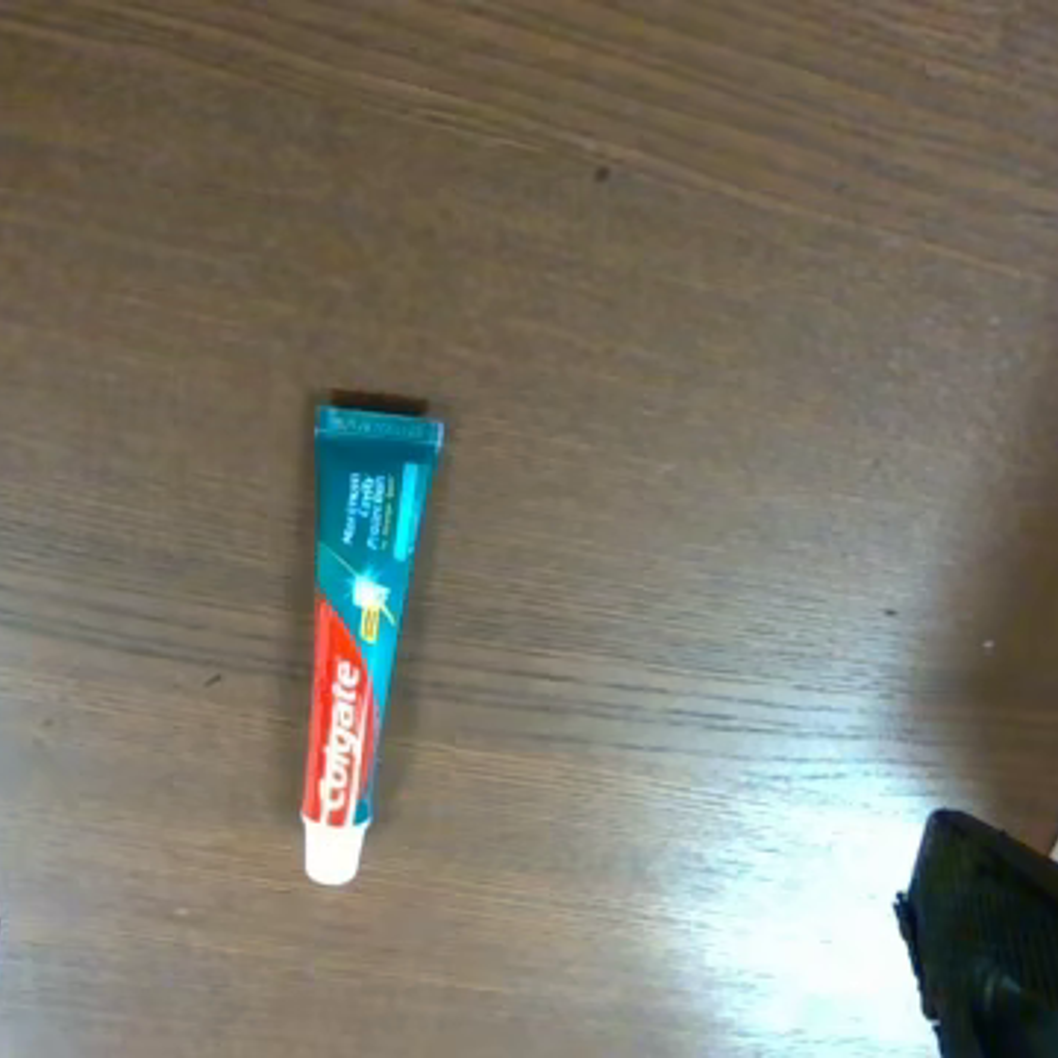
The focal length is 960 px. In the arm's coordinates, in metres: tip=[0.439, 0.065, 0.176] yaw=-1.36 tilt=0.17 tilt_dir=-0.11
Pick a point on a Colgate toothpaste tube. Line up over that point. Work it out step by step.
Colgate toothpaste tube: at (380, 451)
Spot straight below the gripper: (422, 466)
Error right in the picture ~ -0.012 m
Error up in the picture ~ 0.003 m
Picture right, in the arm's axes = (cos(yaw), sin(yaw)) = (cos(-1.36), sin(-1.36)) = (0.209, -0.978)
Picture up, in the arm's axes = (-sin(yaw), cos(yaw)) = (0.978, 0.209)
Move = error right * picture right + error up * picture up = -0.012 * (0.209, -0.978) + 0.003 * (0.978, 0.209) = (0.000, 0.012) m
Goal = tip + move = (0.439, 0.065) + (0.000, 0.012) = (0.439, 0.077) m
Distance to move = sqrt(0.000**2 + 0.012**2) = 0.012 m
Lined up already (within 0.02 m)? 0.012 < 0.02, so yes
